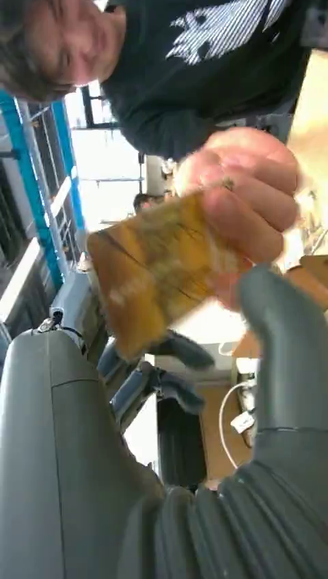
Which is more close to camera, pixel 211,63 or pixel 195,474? Pixel 211,63
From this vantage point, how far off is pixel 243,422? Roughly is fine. 16 inches
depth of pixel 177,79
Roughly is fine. 21 inches
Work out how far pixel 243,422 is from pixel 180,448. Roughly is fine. 15 inches
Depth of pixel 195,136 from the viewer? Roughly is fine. 22 inches
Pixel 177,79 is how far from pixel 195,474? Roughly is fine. 33 inches
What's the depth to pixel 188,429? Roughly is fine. 30 inches
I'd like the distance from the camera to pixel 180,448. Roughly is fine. 29 inches
